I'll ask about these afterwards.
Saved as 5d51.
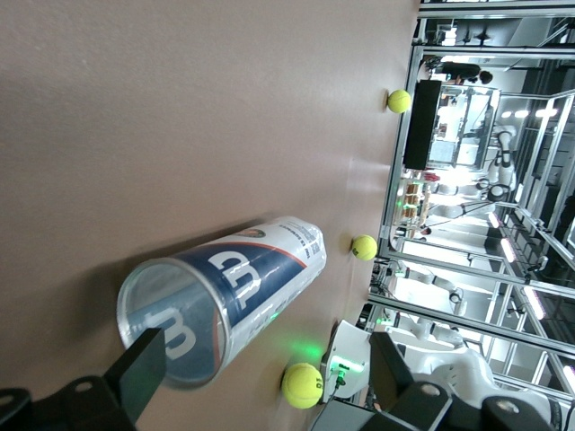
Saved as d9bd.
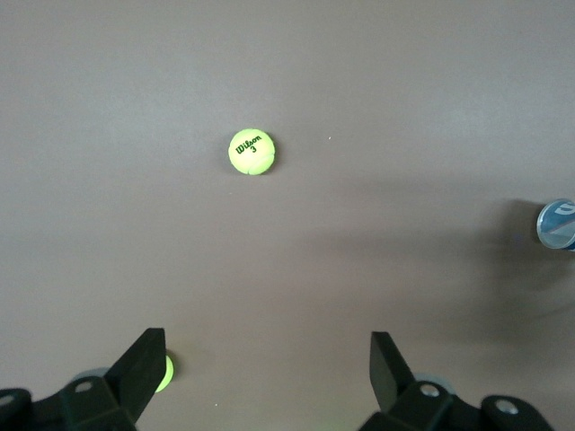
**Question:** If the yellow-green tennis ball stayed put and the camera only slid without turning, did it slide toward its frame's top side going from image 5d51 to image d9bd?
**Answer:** no

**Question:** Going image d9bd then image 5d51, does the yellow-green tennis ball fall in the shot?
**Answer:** yes

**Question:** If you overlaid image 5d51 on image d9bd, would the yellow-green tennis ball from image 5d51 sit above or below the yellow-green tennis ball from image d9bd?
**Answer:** below

